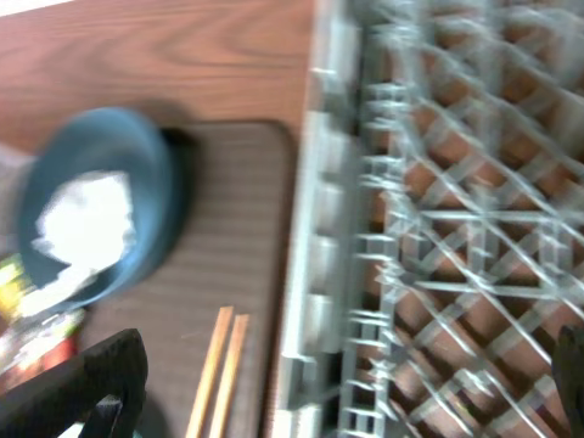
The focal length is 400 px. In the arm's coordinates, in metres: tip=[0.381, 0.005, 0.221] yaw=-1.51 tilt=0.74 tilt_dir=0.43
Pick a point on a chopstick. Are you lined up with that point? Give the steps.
Chopstick: at (225, 312)
Going straight down, the gripper lands at: (443, 332)
Gap right in the image ≈ -0.198 m
Gap up in the image ≈ 0.014 m
Image right, in the arm's axes = (cos(yaw), sin(yaw)) = (cos(-1.51), sin(-1.51)) = (0.061, -0.998)
Image up, in the arm's axes = (-sin(yaw), cos(yaw)) = (0.998, 0.061)
Move = gap right · image right + gap up · image up = -0.198 · (0.061, -0.998) + 0.014 · (0.998, 0.061) = (0.002, 0.198) m
New position = tip + move = (0.381, 0.005) + (0.002, 0.198) = (0.383, 0.203) m
Distance to move = √(0.002² + 0.198²) = 0.198 m
Lined up (within 0.02 m)? 0.198 ≥ 0.02, so no
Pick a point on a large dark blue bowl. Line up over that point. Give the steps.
Large dark blue bowl: at (108, 140)
Going straight down, the gripper lands at: (443, 332)
Gap right in the image ≈ -0.349 m
Gap up in the image ≈ 0.196 m
Image right, in the arm's axes = (cos(yaw), sin(yaw)) = (cos(-1.51), sin(-1.51)) = (0.061, -0.998)
Image up, in the arm's axes = (-sin(yaw), cos(yaw)) = (0.998, 0.061)
Move = gap right · image right + gap up · image up = -0.349 · (0.061, -0.998) + 0.196 · (0.998, 0.061) = (0.174, 0.360) m
New position = tip + move = (0.381, 0.005) + (0.174, 0.360) = (0.555, 0.365) m
Distance to move = √(0.174² + 0.360²) = 0.400 m
Lined up before the move (within 0.02 m)? 0.400 ≥ 0.02, so no
